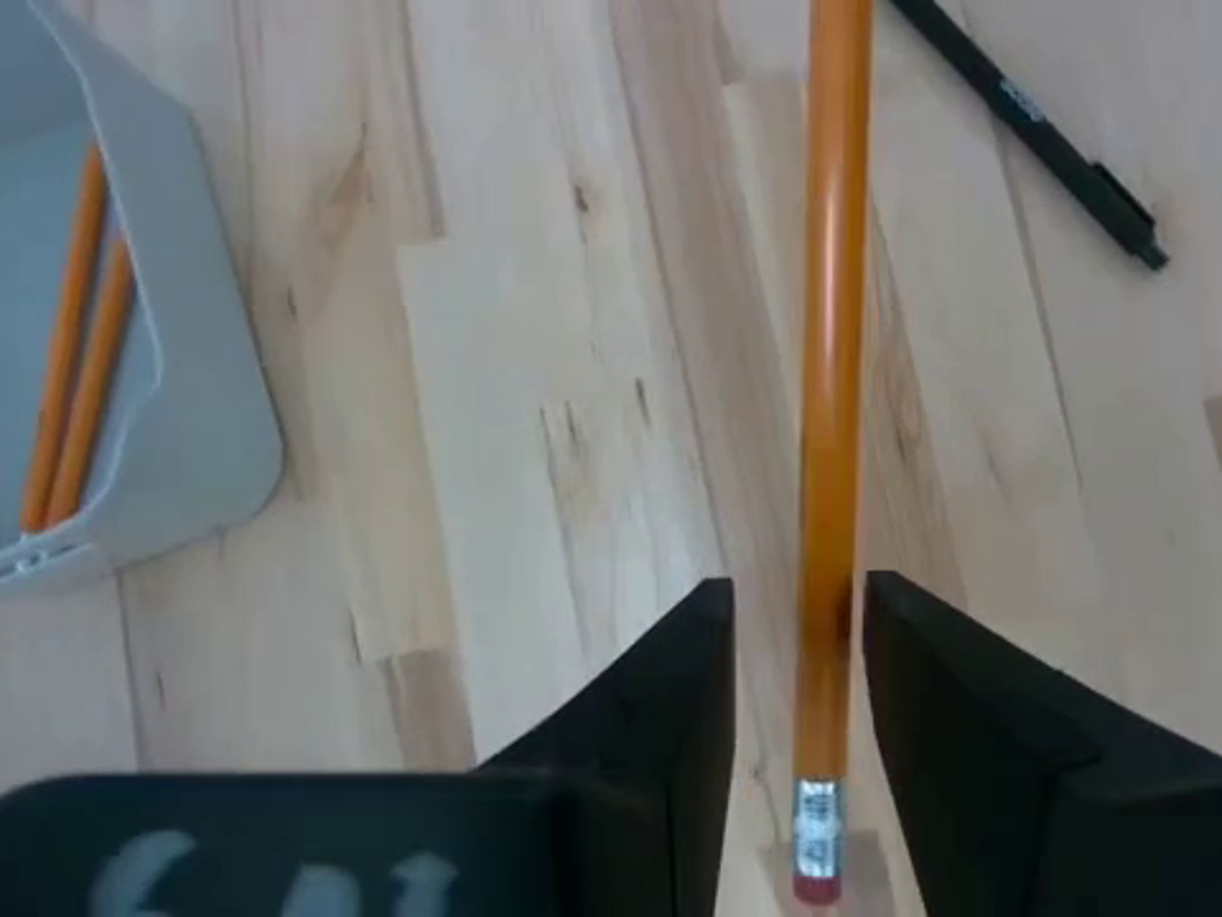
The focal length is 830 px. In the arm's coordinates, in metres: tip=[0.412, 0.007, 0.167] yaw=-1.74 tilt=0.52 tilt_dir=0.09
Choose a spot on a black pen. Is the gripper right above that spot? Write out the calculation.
Black pen: at (1085, 179)
Going straight down, the gripper lands at: (795, 611)
Offset right in the image ~ 0.089 m
Offset up in the image ~ 0.137 m
Image right, in the arm's axes = (cos(yaw), sin(yaw)) = (cos(-1.74), sin(-1.74)) = (-0.168, -0.986)
Image up, in the arm's axes = (-sin(yaw), cos(yaw)) = (0.986, -0.168)
Move = offset right * image right + offset up * image up = 0.089 * (-0.168, -0.986) + 0.137 * (0.986, -0.168) = (0.120, -0.111) m
New position = tip + move = (0.412, 0.007) + (0.120, -0.111) = (0.532, -0.104) m
Distance to move = sqrt(0.120**2 + (-0.111)**2) = 0.163 m
Lined up (within 0.02 m)? 0.163 >= 0.02, so no
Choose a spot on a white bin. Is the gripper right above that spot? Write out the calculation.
White bin: at (16, 90)
Going straight down, the gripper lands at: (795, 611)
Offset right in the image ~ -0.292 m
Offset up in the image ~ 0.190 m
Image right, in the arm's axes = (cos(yaw), sin(yaw)) = (cos(-1.74), sin(-1.74)) = (-0.168, -0.986)
Image up, in the arm's axes = (-sin(yaw), cos(yaw)) = (0.986, -0.168)
Move = offset right * image right + offset up * image up = -0.292 * (-0.168, -0.986) + 0.190 * (0.986, -0.168) = (0.236, 0.256) m
New position = tip + move = (0.412, 0.007) + (0.236, 0.256) = (0.648, 0.263) m
Distance to move = sqrt(0.236**2 + 0.256**2) = 0.348 m
Lined up (within 0.02 m)? 0.348 >= 0.02, so no
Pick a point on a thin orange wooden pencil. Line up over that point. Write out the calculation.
Thin orange wooden pencil: at (108, 332)
Going straight down, the gripper lands at: (795, 611)
Offset right in the image ~ -0.269 m
Offset up in the image ~ 0.103 m
Image right, in the arm's axes = (cos(yaw), sin(yaw)) = (cos(-1.74), sin(-1.74)) = (-0.168, -0.986)
Image up, in the arm's axes = (-sin(yaw), cos(yaw)) = (0.986, -0.168)
Move = offset right * image right + offset up * image up = -0.269 * (-0.168, -0.986) + 0.103 * (0.986, -0.168) = (0.147, 0.248) m
New position = tip + move = (0.412, 0.007) + (0.147, 0.248) = (0.559, 0.255) m
Distance to move = sqrt(0.147**2 + 0.248**2) = 0.288 m
Lined up before moving (within 0.02 m)? 0.288 >= 0.02, so no
